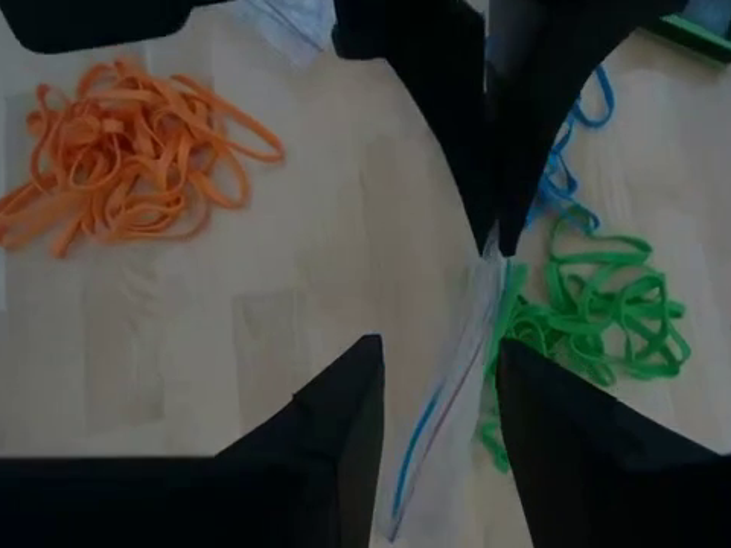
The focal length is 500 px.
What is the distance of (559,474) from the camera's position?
68 mm

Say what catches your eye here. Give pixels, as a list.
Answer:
- green rubber bands [591, 311]

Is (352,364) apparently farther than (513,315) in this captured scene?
No

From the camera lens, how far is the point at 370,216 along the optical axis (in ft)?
1.012

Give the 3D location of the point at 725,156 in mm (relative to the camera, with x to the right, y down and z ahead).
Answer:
(245, -80, 322)

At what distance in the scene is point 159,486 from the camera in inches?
1.39

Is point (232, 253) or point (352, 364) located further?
point (232, 253)

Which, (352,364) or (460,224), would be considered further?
(460,224)

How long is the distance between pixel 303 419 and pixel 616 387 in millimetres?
280

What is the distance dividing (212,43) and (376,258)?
178mm

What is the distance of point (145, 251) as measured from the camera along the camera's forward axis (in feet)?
0.990

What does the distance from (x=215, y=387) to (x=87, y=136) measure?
0.162 metres

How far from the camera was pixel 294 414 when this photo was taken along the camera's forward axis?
0.070m

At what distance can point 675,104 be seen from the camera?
328mm

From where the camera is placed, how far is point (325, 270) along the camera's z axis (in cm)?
30.2

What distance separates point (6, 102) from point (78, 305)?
13.8cm

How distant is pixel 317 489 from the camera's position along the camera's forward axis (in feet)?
0.171

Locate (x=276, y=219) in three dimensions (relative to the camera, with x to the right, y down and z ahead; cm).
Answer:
(-5.4, -3.3, 30.7)
